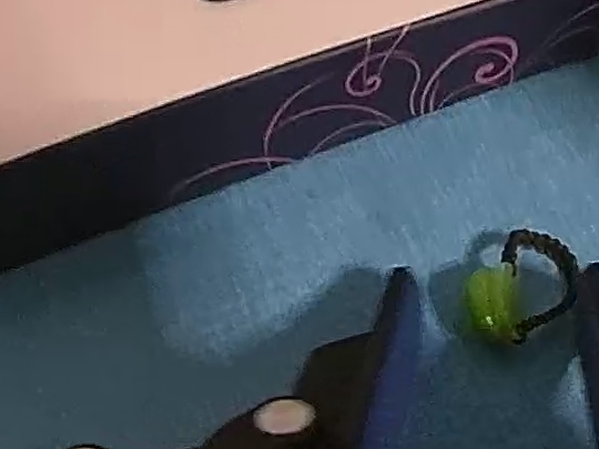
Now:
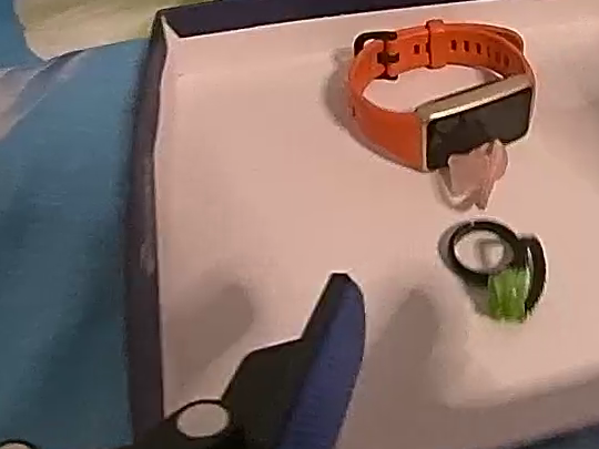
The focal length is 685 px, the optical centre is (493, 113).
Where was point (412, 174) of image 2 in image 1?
out of view
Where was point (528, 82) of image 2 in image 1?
out of view
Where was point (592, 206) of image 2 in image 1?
out of view
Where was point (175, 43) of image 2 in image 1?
out of view
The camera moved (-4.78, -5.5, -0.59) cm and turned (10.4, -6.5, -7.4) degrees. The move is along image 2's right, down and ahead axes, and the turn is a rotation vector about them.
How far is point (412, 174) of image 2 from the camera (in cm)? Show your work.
In image 1: out of view, so can't triangulate
Depth ~ 22.1 cm
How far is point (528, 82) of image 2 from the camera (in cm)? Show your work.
In image 1: out of view, so can't triangulate
Depth ~ 22.5 cm
